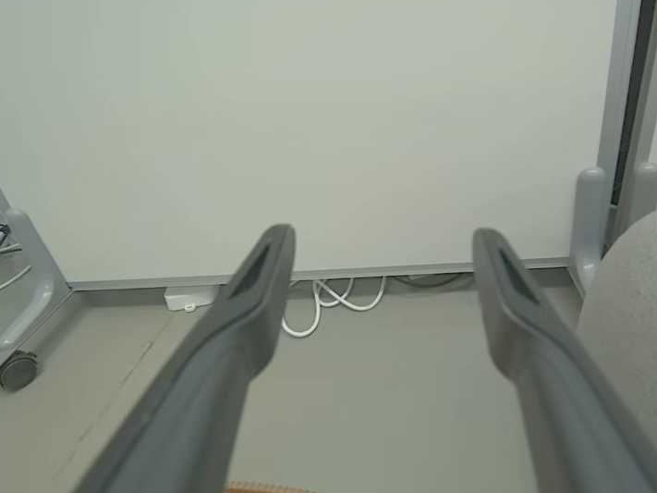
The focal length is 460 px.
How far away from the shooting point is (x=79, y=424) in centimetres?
73.1

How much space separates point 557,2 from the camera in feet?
1.638

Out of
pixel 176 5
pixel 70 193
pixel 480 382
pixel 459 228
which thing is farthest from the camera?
pixel 70 193

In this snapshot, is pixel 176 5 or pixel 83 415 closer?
pixel 176 5

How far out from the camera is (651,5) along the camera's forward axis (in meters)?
0.480

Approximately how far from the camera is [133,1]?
59.6 centimetres

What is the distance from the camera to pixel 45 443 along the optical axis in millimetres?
715

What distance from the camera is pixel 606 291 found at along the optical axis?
36.5cm

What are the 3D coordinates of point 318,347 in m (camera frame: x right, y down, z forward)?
(-0.016, 0.167, 0.766)

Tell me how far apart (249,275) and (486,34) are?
22.19 inches

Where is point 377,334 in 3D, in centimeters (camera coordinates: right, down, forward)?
(8.2, 14.7, 76.0)

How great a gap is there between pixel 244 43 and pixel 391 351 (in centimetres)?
50.3

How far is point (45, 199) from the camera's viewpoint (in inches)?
32.06

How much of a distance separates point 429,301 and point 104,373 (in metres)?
0.562

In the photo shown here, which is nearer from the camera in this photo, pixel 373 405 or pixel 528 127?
pixel 528 127

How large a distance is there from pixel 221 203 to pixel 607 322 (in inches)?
23.15

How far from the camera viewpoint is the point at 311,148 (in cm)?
67.2

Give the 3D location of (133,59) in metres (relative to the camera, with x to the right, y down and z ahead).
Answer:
(-0.269, -0.259, 0.642)

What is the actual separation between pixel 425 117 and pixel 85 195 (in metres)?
0.574

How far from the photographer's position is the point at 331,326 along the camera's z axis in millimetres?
799

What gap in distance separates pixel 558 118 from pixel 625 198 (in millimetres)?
175

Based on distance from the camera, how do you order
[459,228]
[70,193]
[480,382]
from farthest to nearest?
[70,193], [459,228], [480,382]

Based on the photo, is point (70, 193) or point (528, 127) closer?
point (528, 127)
